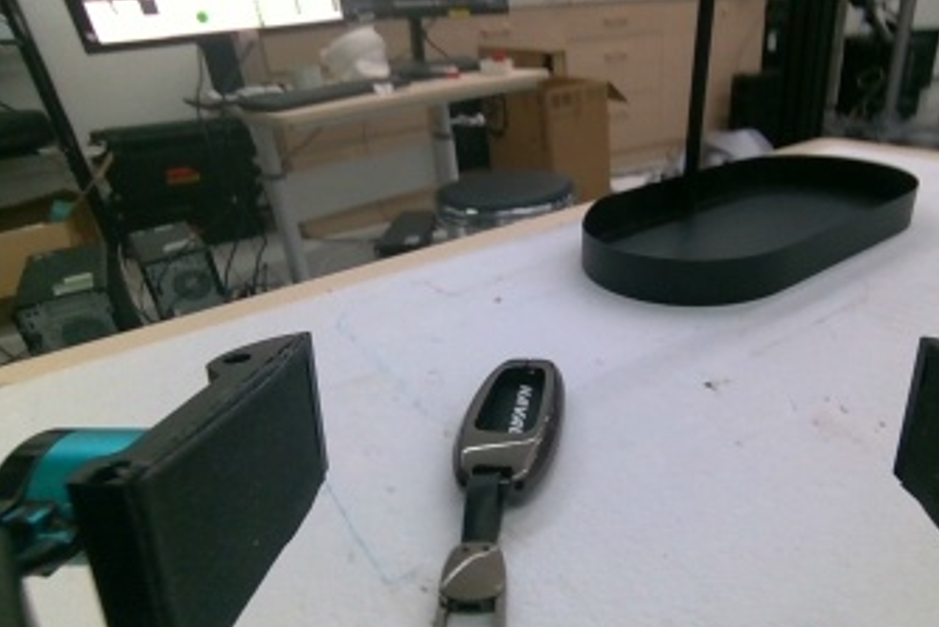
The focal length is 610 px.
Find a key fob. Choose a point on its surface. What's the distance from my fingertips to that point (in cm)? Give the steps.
Where the fingertips would meet: at (600, 366), depth ≈ 11.4 cm
Key fob: at (515, 406), depth ≈ 26.2 cm
Ahead = object depth - fingertip depth = 26.2 - 11.4 = 14.8 cm
Right of the fingertips ≈ -2.4 cm
Down from the fingertips ≈ 2.7 cm
Straight-line distance = √(ahead² + right² + down²) = √(14.8² + (-2.4)² + 2.7²) = 15.2 cm
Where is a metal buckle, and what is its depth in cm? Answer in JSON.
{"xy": [470, 574], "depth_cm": 19.4}
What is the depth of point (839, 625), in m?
0.180
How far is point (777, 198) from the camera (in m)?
0.546
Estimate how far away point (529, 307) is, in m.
0.382
